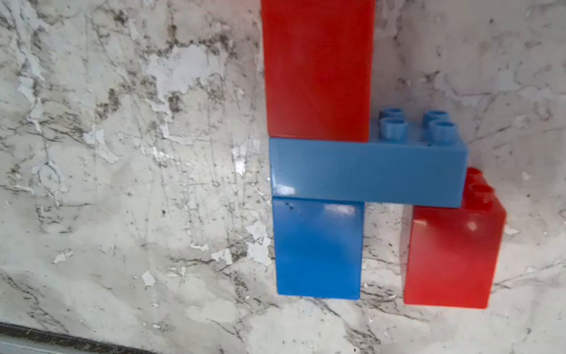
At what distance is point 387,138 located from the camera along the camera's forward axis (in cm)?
11.5

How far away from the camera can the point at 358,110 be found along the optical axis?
105mm

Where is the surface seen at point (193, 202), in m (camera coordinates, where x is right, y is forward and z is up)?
(-0.037, 0.173, -0.011)

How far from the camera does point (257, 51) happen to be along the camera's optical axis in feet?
0.474

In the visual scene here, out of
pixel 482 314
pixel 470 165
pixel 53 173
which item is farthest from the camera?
pixel 53 173

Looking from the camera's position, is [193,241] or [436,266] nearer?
[436,266]

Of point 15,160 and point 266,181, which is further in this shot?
point 15,160

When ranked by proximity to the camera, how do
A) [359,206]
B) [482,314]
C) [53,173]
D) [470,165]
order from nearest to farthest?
[359,206] < [470,165] < [482,314] < [53,173]

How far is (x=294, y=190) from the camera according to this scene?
0.381 ft

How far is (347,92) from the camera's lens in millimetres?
104

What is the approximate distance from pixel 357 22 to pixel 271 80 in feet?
0.090

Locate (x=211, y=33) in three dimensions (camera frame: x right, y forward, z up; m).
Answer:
(-0.024, 0.147, 0.048)

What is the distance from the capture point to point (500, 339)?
16.1cm

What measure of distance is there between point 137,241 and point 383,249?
114 millimetres

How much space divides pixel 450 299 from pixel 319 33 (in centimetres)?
9.7

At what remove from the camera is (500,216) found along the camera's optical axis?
111mm

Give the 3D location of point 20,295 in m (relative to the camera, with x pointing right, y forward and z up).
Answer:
(-0.130, 0.217, -0.058)

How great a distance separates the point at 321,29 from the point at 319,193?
0.142 feet

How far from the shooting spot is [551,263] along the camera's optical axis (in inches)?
5.62

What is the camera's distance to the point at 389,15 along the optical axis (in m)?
0.129

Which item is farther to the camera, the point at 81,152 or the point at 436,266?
the point at 81,152

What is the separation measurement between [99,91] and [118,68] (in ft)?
0.042

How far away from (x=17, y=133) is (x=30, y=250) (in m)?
0.055
